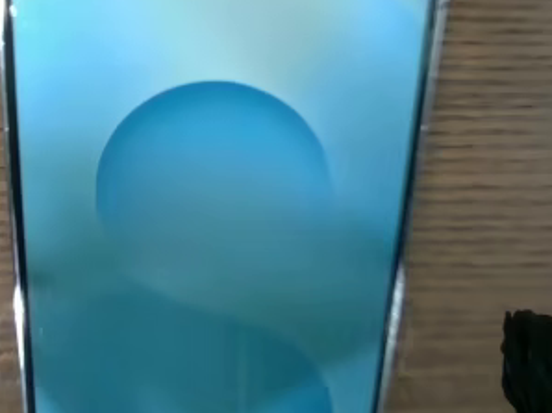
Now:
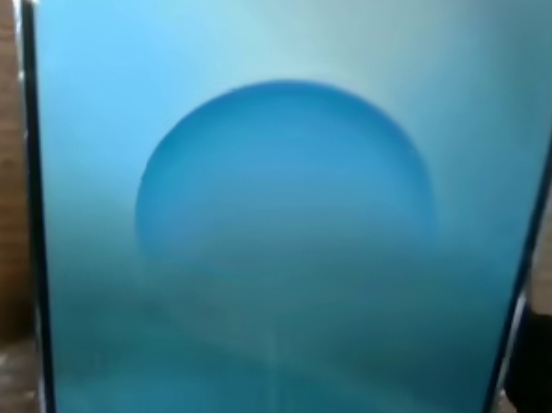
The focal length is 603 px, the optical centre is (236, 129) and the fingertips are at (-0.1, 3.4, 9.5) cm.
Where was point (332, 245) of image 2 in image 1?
[253, 211]
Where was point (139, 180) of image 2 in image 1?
[99, 161]
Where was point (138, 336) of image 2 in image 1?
[101, 291]
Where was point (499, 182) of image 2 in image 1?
[377, 156]
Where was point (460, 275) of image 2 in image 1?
[354, 232]
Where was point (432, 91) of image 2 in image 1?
[320, 88]
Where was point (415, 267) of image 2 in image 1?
[319, 227]
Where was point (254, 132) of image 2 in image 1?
[189, 122]
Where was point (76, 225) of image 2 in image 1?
[48, 198]
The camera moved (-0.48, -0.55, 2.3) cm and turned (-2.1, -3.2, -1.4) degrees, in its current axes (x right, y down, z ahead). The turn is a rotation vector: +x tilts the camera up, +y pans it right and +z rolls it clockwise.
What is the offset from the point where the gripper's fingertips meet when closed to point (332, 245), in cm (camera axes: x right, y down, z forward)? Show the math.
Same point in image 1: (253, 211)
Lens distortion: small
Corrected for the turn = (253, 211) rotated by (2.1, 3.2, 1.4) degrees = (285, 190)
Shift in y = 190 - 245 = -55 px
Pixels from centre = 190 - 129 = 61 px
Depth = (focal length * move down - pixels from centre * move ahead) / shift = (603 * (-0.55) - 61 * 2.3) / (-55) = (-331.65 - 140.3) / (-55) = -471.95 / (-55) = 8.6 cm
Right of the camera = (x - centre x) * depth / focal length = (332 - 236) * 8.6 / 603 = 1.4 cm
Down from the camera = (y - centre y) * depth / focal length = (245 - 129) * 8.6 / 603 = 1.7 cm
From the fingertips = (right, down, depth) - fingertips = (1.4, 1.7, 8.6) - (-0.1, 3.4, 9.5) = (1.5, -1.7, -0.9) cm
Would the fingertips close on that exact spot? no
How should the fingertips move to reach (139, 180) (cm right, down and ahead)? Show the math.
Same point in image 1: (99, 161)
Lens distortion: small
Corrected for the turn = (99, 161) rotated by (2.1, 3.2, 1.4) degrees = (134, 136)
Shift in y = 136 - 180 = -44 px
Pixels from centre = 136 - 129 = 7 px
Depth = (focal length * move down - pixels from centre * move ahead) / shift = (603 * (-0.55) - 7 * 2.3) / (-44) = (-331.65 - 16.1) / (-44) = -347.75 / (-44) = 7.9 cm
Right of the camera = (x - centre x) * depth / focal length = (139 - 236) * 7.9 / 603 = -1.3 cm
Down from the camera = (y - centre y) * depth / focal length = (180 - 129) * 7.9 / 603 = 0.7 cm
From the fingertips = (right, down, depth) - fingertips = (-1.3, 0.7, 7.9) - (-0.1, 3.4, 9.5) = (-1.2, -2.7, -1.6) cm
Would the fingertips close on that exact spot? no
